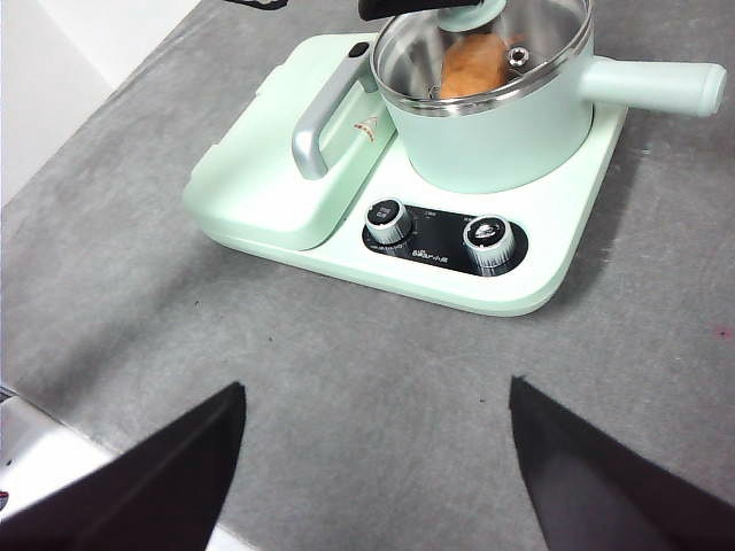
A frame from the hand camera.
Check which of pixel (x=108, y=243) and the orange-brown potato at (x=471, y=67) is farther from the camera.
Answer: Pixel (x=108, y=243).
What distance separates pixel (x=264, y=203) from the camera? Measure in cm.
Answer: 43.8 centimetres.
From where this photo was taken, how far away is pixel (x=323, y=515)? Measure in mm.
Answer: 361 millimetres.
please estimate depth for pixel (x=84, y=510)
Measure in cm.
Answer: 7.2 centimetres.
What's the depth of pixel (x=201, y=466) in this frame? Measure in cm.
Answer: 9.7 centimetres.
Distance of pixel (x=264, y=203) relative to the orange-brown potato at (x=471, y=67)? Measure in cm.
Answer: 19.7 centimetres.
